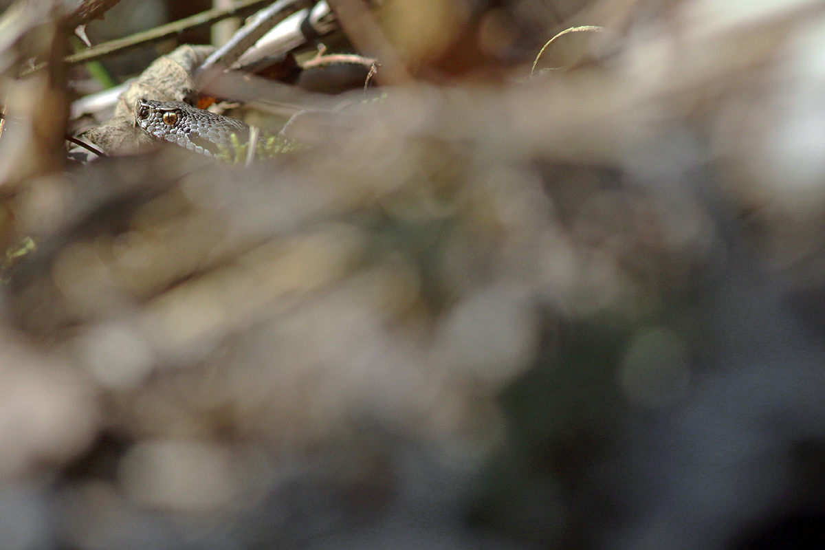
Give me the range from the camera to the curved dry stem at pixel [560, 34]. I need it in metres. 0.132 m.
